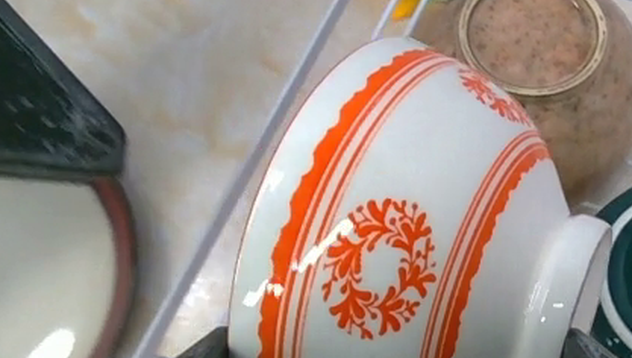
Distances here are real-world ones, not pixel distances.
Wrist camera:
Calculate the distance from the spot at (167, 346) to the spot at (594, 284). Round it.

Roughly 10 inches

Calculate the distance from the spot at (206, 163) to the spot at (422, 106). Round it.

Roughly 11 inches

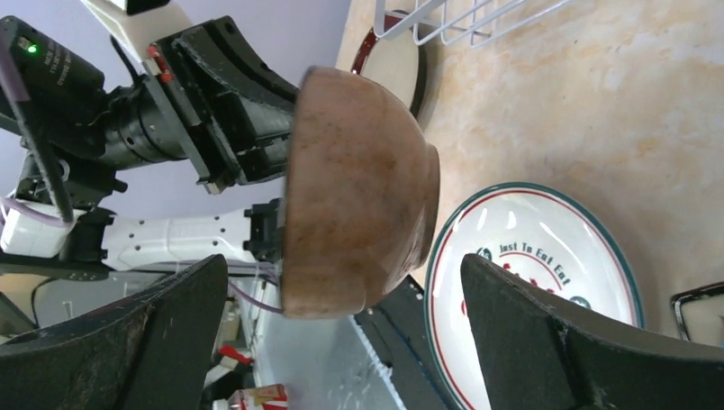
Calculate the distance from the spot at (178, 114) to the spot at (213, 83). Round it.

Roughly 1 inch

Calculate the distance from the spot at (372, 260) to the spot at (269, 54). Round it.

Roughly 27 inches

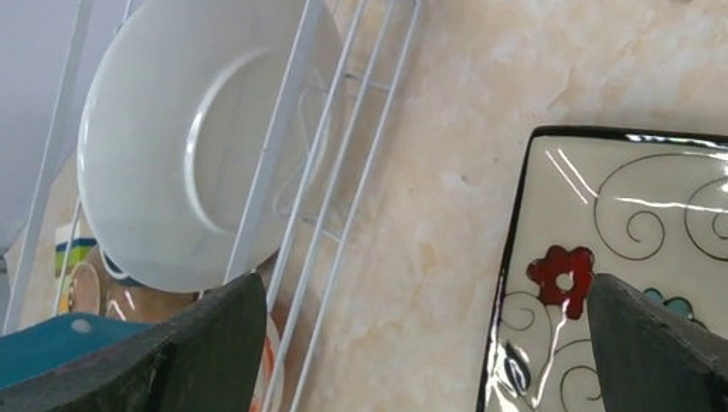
Calculate the distance from the spot at (506, 302) to the spot at (313, 149). Round it.

Roughly 6 inches

Calculate the distance from the spot at (571, 341) to the spot at (619, 244). Round it.

Roughly 2 inches

